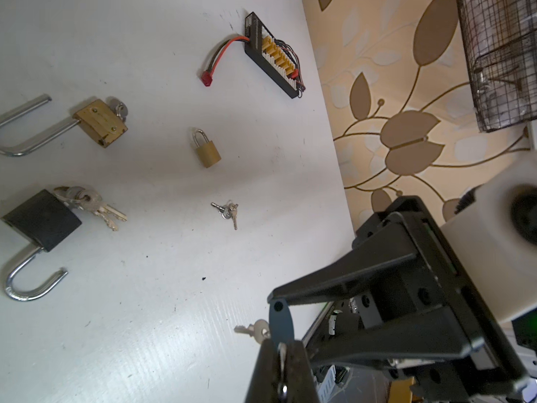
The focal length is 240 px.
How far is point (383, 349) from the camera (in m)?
0.109
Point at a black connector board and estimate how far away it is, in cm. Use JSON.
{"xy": [256, 31], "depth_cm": 40.4}
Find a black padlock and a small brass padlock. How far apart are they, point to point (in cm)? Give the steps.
Black padlock: pixel (42, 218), depth ≈ 16.7 cm
Small brass padlock: pixel (207, 153), depth ≈ 29.7 cm
Difference in the image plane ≈ 10.3 cm
Depth difference = 29.7 − 16.7 = 13.0 cm
Distance = √(difference in the image plane² + depth difference²) = √(10.3² + 13.0²) = 16.6 cm
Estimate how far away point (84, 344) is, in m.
0.185
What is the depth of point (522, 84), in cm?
47.8
